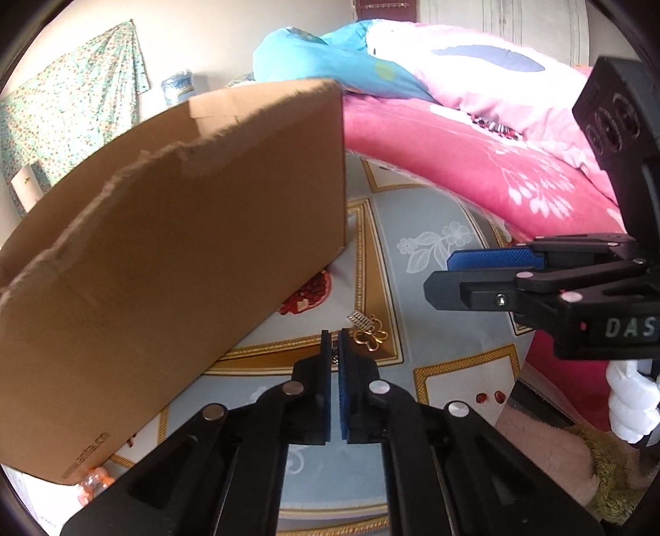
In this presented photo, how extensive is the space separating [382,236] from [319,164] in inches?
3.21

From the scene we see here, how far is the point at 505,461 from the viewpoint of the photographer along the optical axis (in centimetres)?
4.1

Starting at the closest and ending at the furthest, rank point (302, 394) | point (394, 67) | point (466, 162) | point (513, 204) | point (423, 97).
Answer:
point (302, 394) < point (513, 204) < point (466, 162) < point (394, 67) < point (423, 97)

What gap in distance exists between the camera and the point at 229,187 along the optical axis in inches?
3.33

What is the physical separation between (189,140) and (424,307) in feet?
0.93

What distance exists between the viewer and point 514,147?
0.27 meters

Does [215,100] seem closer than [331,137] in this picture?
No

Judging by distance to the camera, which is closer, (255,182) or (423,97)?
(255,182)

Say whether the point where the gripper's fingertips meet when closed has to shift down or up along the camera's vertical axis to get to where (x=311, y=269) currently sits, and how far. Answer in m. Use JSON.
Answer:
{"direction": "up", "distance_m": 0.040}

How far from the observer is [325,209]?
0.14 meters

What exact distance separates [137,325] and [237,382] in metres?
0.07

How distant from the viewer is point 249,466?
0.04 m

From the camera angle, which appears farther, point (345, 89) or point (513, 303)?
point (345, 89)

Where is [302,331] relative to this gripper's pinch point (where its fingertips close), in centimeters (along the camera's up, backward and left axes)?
(0.4, -1.3, 1.6)

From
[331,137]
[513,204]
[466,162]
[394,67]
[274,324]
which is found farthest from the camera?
[394,67]

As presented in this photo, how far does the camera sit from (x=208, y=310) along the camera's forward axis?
0.11m

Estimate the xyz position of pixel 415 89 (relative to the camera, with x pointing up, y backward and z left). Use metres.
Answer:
(0.412, -0.416, -0.184)

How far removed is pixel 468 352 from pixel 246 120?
0.508 ft

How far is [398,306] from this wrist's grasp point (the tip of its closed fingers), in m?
0.05

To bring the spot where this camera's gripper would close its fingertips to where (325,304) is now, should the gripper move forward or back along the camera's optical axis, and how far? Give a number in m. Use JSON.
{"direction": "forward", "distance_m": 0.024}

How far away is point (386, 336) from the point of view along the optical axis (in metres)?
0.14

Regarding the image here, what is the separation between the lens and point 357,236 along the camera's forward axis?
0.18m

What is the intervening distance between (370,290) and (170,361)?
0.12m

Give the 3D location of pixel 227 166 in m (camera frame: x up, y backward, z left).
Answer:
(0.040, -0.079, 0.037)

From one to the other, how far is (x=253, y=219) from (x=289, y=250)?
3.4cm

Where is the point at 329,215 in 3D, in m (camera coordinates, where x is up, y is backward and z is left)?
(0.036, -0.143, 0.001)

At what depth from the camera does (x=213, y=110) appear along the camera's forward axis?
0.576 ft
